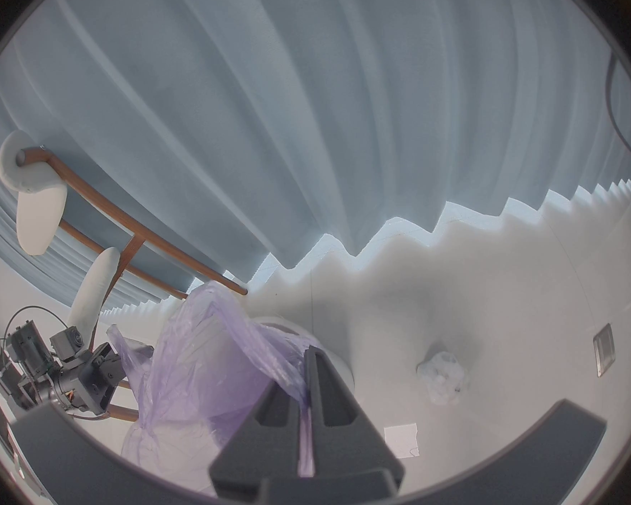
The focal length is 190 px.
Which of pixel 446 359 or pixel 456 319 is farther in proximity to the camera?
pixel 456 319

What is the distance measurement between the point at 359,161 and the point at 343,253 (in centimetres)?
29.4

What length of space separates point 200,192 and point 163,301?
0.811 m

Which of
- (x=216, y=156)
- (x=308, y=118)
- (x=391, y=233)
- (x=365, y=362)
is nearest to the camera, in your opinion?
(x=308, y=118)

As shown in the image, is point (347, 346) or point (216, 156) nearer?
point (216, 156)

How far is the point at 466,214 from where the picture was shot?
470 millimetres

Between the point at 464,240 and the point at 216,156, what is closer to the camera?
the point at 216,156

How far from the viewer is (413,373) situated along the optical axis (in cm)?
32.8

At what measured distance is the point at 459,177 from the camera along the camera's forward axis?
1.312 ft

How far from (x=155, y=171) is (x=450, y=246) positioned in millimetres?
742

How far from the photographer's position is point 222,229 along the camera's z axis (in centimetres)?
47.4

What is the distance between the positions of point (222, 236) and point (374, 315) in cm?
45.4

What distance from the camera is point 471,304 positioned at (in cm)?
35.2

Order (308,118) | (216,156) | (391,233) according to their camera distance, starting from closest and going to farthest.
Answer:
(308,118)
(216,156)
(391,233)

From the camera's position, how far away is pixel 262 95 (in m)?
0.247

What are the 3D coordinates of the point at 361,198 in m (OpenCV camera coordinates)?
(0.102, -0.118, 0.396)

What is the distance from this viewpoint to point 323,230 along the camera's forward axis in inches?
22.12

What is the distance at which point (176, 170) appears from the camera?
32.8 centimetres

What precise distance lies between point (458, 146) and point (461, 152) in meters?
0.017

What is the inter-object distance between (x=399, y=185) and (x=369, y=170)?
10.8 centimetres

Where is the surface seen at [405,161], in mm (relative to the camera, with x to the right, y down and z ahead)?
(194, -195, 357)

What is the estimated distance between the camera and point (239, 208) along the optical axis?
0.365 metres

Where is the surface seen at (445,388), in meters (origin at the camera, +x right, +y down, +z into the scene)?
(0.242, 0.245, 0.248)
